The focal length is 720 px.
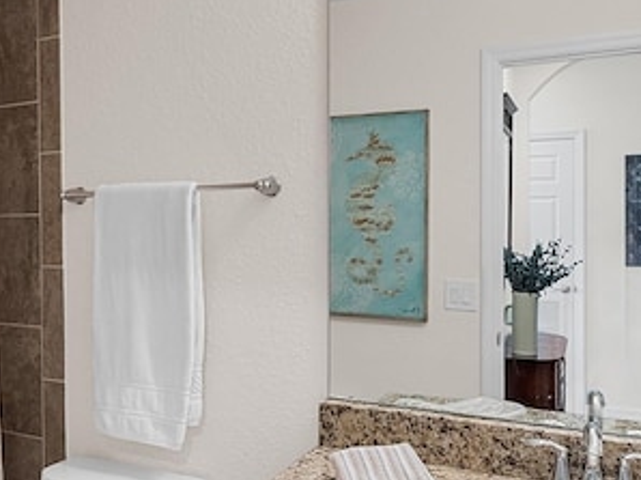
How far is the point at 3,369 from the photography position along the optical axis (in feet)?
6.71

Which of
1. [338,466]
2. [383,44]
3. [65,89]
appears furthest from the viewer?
[65,89]

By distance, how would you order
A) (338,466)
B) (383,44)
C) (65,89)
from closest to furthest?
(338,466)
(383,44)
(65,89)

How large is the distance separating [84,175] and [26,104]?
0.31 meters

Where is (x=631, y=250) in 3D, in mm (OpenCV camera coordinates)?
(579, 18, 1481)

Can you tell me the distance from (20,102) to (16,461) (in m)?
1.07

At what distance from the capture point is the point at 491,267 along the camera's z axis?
157 cm

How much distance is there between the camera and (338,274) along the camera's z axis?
166cm

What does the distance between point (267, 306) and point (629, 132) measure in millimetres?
835

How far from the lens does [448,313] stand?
1.60m

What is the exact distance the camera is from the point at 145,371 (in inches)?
70.2

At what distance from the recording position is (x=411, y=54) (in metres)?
1.61

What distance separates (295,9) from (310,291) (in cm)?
66

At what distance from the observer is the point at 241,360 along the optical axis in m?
1.76

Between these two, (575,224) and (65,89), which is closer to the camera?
(575,224)

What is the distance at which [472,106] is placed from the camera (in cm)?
158

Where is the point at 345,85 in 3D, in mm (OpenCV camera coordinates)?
(49, -350, 1637)

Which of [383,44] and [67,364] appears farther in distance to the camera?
[67,364]

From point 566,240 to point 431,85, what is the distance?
1.39ft

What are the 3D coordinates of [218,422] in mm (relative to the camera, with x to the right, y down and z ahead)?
(-262, 459, 1798)

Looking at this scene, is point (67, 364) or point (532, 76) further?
point (67, 364)

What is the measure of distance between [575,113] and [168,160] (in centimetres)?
94

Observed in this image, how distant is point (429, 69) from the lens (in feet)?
5.27
